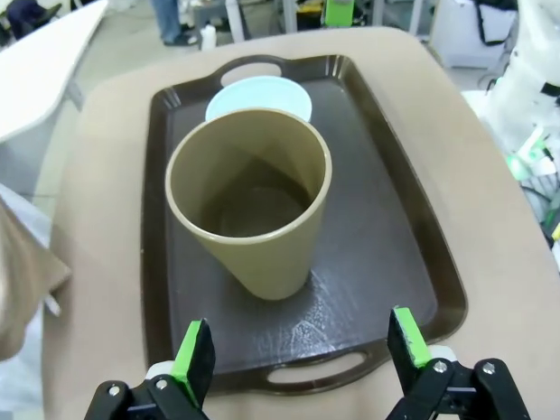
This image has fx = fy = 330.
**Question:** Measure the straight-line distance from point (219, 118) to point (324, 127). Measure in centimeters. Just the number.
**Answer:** 22.9

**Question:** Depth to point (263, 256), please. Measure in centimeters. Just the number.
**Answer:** 16.4

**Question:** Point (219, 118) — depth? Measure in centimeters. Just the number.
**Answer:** 18.5

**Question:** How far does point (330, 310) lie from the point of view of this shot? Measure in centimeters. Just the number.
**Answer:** 28.2

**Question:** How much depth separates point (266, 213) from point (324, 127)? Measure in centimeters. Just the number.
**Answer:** 6.1

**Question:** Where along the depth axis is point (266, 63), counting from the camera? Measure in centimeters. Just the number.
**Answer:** 43.5

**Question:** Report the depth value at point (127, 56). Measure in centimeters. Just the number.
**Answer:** 212.8

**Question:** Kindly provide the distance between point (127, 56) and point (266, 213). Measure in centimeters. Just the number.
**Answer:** 243.0

